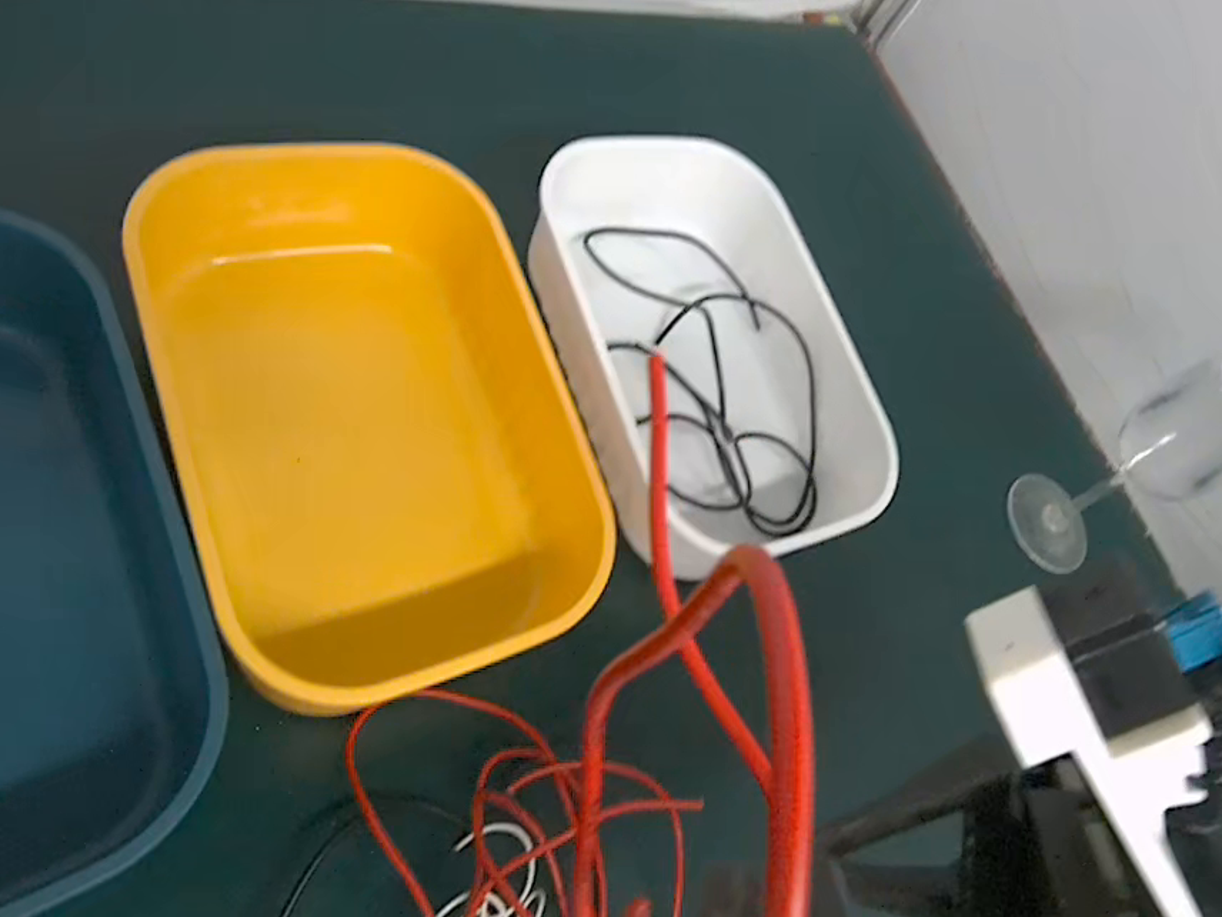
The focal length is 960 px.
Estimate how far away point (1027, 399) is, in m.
0.73
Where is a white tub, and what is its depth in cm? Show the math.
Position in the image: (860, 446)
Edge pixels: (630, 137), (785, 554)
Size in pixels = √((785 - 630)² + (554 - 137)²) = 445 px
True size ≈ 24.8 cm
Depth = focal length · true size / size in pixels = 960 · 24.8 / 445 = 53.5 cm
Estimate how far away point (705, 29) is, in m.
0.76
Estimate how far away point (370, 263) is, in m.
0.51
